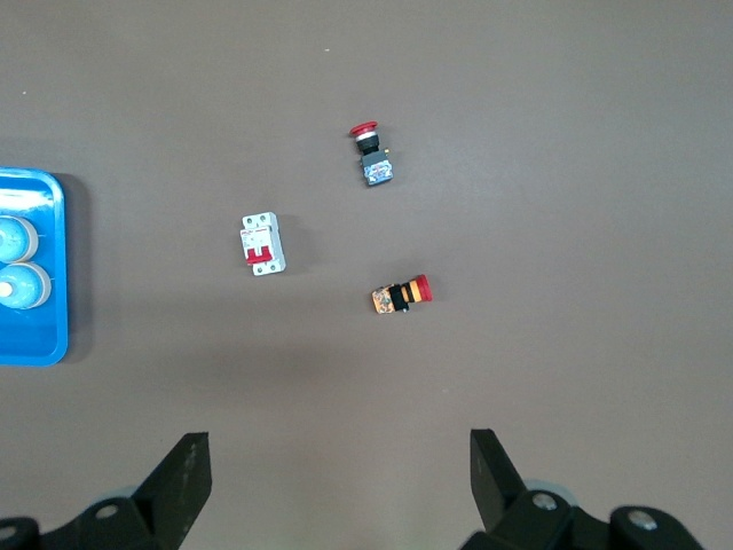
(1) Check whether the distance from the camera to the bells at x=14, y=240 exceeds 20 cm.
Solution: yes
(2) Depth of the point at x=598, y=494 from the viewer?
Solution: 65.9 cm
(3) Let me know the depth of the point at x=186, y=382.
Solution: 63.4 cm
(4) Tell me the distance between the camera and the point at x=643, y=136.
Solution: 59.6 cm
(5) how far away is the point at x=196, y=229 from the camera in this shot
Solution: 60.7 cm
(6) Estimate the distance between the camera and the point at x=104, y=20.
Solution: 57.4 cm
